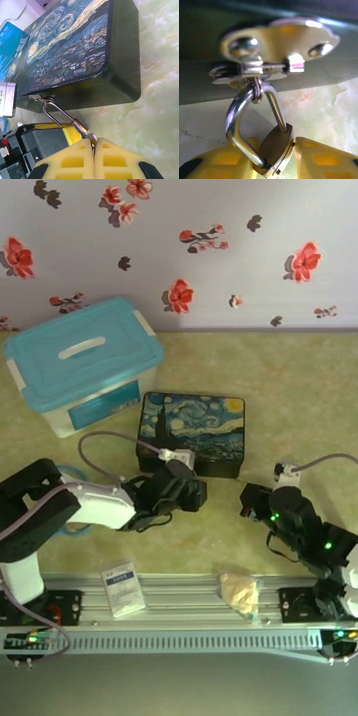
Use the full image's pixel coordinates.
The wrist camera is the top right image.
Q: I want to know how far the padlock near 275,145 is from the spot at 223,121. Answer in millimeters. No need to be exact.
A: 36 mm
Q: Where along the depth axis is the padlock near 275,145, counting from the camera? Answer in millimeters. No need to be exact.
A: 80 mm
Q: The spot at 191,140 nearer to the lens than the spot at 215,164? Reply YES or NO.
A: NO
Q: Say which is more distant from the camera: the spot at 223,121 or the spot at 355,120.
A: The spot at 355,120
